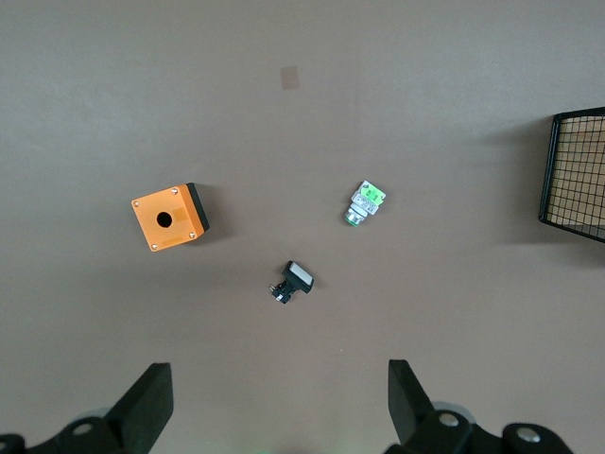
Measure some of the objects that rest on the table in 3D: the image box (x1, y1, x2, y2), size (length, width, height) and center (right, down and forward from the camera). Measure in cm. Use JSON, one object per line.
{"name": "orange square box", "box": [131, 183, 209, 252], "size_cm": [7.9, 7.7, 6.4], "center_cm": [-18.5, -1.8, 53.7]}
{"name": "black switch component", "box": [269, 261, 314, 304], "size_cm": [6.4, 4.8, 3.4], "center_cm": [-1.8, 8.9, 56.9]}

